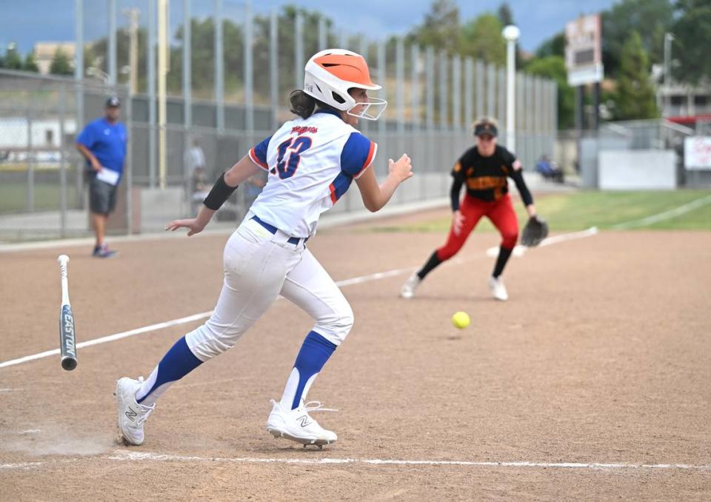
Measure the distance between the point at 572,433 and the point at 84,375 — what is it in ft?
11.8

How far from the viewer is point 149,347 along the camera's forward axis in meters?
9.17

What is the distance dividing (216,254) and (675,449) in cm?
1351

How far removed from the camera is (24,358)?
8570 mm

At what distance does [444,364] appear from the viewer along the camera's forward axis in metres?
8.51

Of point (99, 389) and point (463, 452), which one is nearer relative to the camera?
point (463, 452)

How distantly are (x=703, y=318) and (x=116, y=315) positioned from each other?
588cm

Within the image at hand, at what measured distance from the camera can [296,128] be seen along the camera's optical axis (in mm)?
5645

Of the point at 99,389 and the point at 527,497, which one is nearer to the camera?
the point at 527,497

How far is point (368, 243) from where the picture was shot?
21391 millimetres

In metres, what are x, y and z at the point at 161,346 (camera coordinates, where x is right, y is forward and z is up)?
(-1.62, 9.20, -0.80)

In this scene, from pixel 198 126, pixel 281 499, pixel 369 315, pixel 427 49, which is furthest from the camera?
pixel 427 49

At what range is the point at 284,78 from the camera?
37.1 metres

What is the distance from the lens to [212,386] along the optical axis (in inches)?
300

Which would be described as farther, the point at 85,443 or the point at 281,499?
the point at 85,443

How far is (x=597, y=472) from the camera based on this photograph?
531 centimetres

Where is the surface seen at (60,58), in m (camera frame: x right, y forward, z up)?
(-7.77, 29.06, 5.06)

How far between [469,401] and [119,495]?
2857mm

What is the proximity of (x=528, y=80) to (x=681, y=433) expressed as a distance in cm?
6258

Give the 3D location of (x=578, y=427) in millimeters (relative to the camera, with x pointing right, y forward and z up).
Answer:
(1275, 6301, -1009)

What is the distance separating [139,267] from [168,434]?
33.0 feet

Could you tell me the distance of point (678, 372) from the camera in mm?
8117

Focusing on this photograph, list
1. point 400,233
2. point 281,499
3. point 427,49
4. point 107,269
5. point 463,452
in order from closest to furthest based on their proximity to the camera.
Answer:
point 281,499, point 463,452, point 107,269, point 400,233, point 427,49
